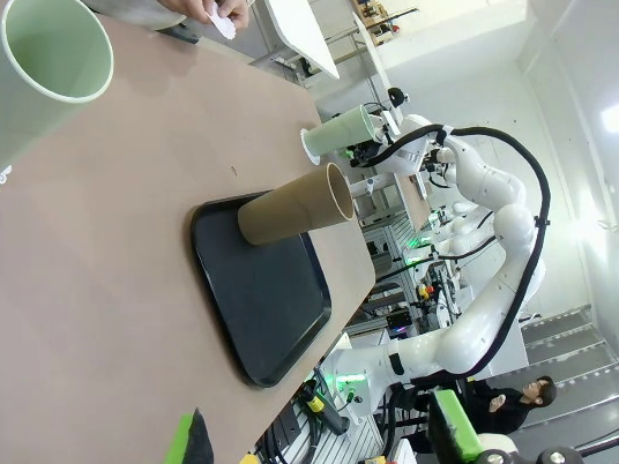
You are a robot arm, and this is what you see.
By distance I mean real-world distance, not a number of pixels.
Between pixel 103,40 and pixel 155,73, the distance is 33.1 cm.
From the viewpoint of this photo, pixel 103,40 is 23.3 cm away.
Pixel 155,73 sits 53.8 cm from the camera.
